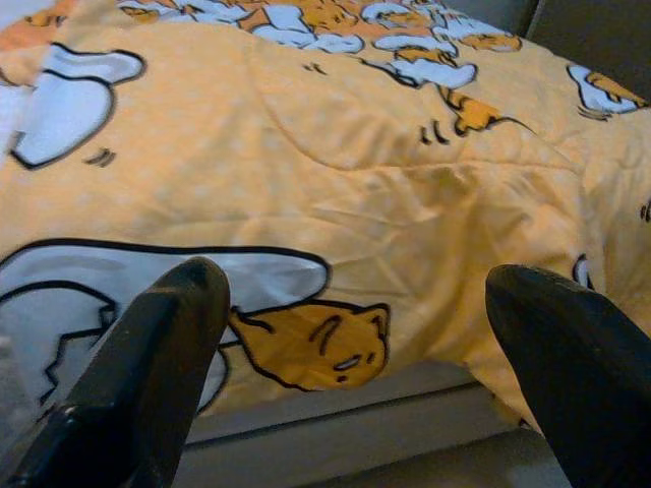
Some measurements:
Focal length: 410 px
Compute the depth of the spot at pixel column 127, row 139 in camera coordinates. Measure in cm. approximately 33.2 centimetres
Compute the depth of the spot at pixel column 108, row 106 in camera coordinates. Measure in cm. approximately 35.1 centimetres
Compute the depth of the spot at pixel column 557, row 373 in camera coordinates. Measure in cm. approximately 7.6 centimetres
